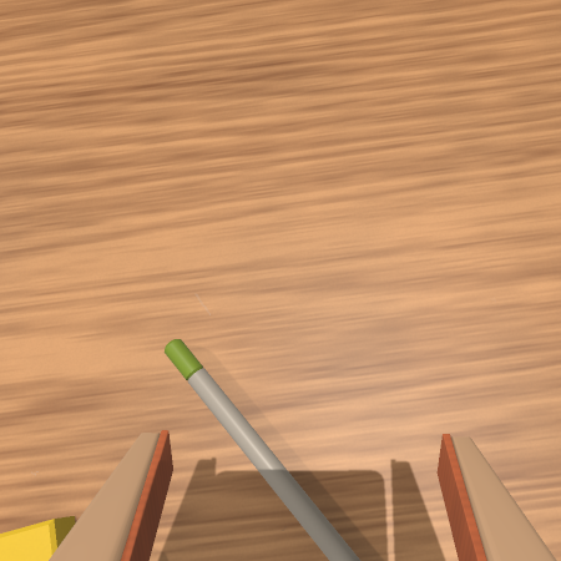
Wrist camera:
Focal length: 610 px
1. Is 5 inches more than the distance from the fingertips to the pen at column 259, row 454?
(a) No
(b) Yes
b
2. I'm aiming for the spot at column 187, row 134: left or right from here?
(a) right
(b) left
b
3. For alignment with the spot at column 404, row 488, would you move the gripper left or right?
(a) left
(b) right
b
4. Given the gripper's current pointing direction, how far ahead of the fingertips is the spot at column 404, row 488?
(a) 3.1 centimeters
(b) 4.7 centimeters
b
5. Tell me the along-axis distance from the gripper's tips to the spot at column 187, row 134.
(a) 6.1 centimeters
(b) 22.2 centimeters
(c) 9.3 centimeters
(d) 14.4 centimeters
d
